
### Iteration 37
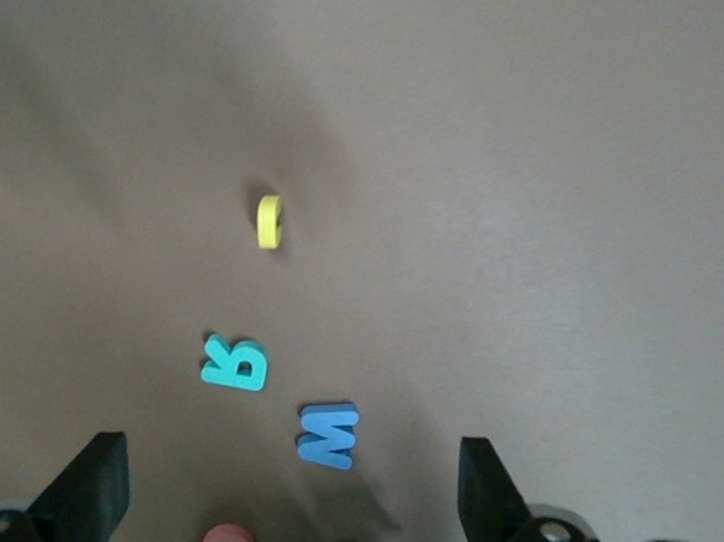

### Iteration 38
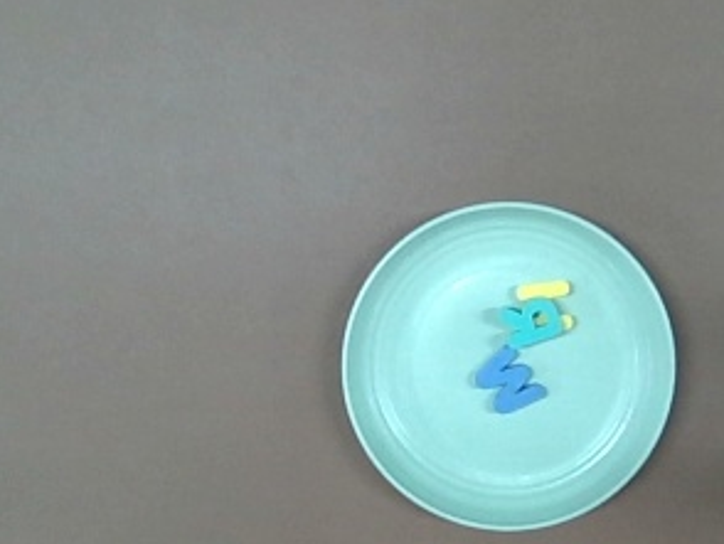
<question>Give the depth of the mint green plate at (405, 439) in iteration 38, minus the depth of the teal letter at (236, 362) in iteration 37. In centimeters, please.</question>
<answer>30.0 cm</answer>
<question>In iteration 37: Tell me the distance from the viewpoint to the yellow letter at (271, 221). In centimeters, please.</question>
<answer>26.4 cm</answer>
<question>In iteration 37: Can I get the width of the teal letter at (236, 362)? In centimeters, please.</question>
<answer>3.3 cm</answer>
